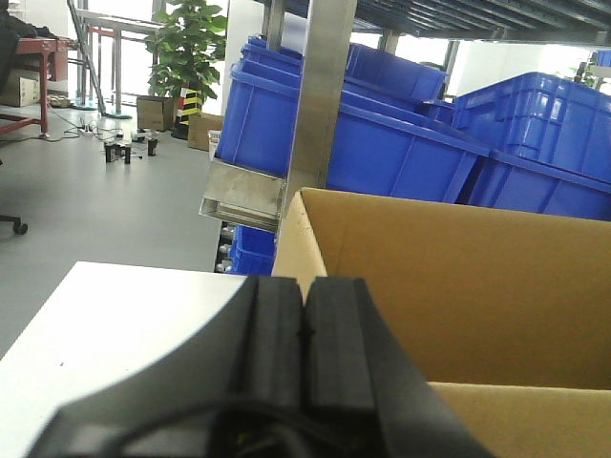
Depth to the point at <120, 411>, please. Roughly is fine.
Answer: 0.06 m
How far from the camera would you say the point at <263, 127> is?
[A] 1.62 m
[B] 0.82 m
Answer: B
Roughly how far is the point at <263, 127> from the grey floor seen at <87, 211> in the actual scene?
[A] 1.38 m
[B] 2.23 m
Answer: B
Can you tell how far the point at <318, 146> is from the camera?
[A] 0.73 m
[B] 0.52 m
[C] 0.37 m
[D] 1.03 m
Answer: A
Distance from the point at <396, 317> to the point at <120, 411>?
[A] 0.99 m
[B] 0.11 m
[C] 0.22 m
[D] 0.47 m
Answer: D
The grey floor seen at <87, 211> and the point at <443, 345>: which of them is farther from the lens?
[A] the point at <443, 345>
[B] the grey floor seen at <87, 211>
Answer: B
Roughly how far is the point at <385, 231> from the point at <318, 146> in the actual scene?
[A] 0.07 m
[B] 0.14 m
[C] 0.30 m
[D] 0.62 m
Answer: C
